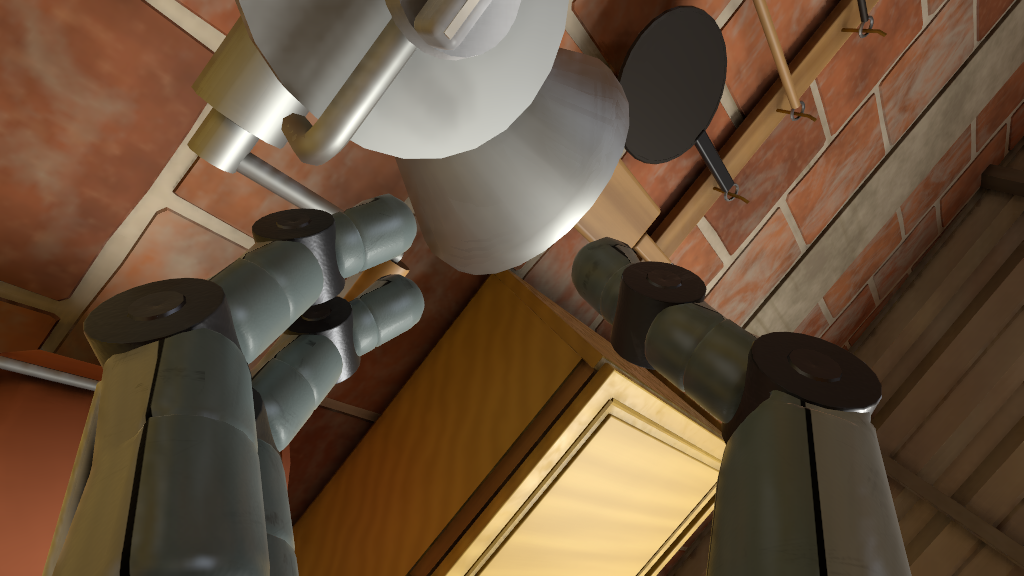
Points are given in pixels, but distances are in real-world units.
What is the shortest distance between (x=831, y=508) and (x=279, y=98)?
11.21 inches

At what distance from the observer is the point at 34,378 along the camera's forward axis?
338mm

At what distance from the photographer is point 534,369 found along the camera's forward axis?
0.567 metres

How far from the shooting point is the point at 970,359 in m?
1.371

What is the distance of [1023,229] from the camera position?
141.9 cm

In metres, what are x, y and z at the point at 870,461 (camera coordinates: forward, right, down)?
(0.065, 0.049, 0.024)

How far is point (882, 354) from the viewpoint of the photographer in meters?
1.517

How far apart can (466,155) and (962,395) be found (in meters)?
1.751

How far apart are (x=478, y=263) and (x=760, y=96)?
2.513ft

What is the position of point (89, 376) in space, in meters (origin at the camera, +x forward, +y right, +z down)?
(0.373, -0.332, 0.070)

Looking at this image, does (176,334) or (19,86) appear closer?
(176,334)

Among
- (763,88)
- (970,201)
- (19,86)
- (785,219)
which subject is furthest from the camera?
(970,201)

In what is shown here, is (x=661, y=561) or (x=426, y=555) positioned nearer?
(x=426, y=555)

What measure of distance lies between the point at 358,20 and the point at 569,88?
154 mm

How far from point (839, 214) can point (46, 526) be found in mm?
1402

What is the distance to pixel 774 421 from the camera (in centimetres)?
7.1

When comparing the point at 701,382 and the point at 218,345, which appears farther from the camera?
the point at 701,382

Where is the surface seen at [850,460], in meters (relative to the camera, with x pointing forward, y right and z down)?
(0.063, 0.045, 0.023)

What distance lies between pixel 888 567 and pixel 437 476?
59.2cm

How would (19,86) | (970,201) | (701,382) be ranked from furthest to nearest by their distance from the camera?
(970,201)
(19,86)
(701,382)

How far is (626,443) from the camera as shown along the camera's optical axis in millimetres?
579

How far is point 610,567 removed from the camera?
729 millimetres

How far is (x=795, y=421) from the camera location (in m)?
0.069
